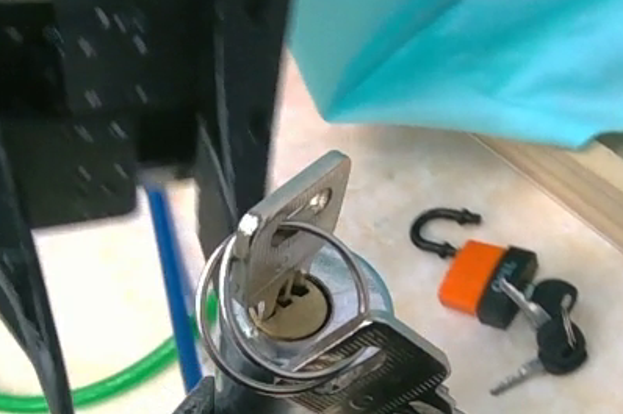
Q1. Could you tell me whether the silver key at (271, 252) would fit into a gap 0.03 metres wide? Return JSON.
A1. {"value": true}

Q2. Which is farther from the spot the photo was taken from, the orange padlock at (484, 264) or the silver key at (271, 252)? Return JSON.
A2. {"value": "orange padlock"}

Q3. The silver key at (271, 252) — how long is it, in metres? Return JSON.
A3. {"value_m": 0.026}

